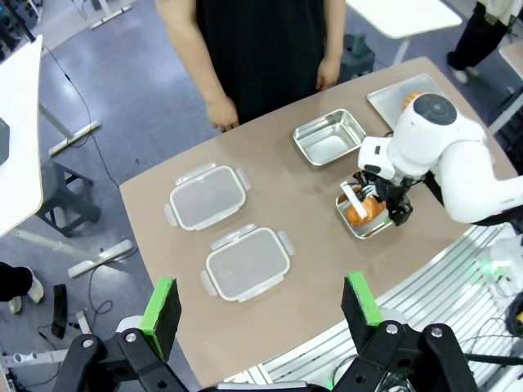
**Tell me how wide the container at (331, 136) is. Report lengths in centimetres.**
12.6 centimetres, roughly.

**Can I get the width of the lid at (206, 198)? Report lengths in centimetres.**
19.0 centimetres, roughly.

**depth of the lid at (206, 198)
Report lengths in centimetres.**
It's about 76.7 centimetres away.

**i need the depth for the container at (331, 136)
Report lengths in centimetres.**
I'd estimate 82.8 centimetres.

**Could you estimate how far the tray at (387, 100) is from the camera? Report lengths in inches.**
About 34.2 inches from the camera.

